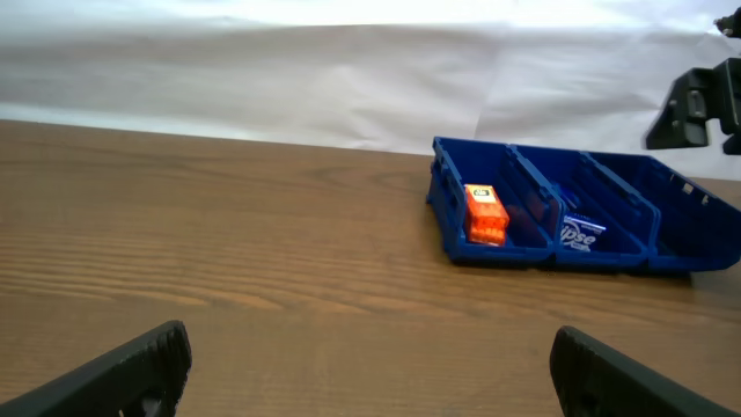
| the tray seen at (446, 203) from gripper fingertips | 13.3 inches |
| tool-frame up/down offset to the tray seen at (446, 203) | down: 4.2 inches |
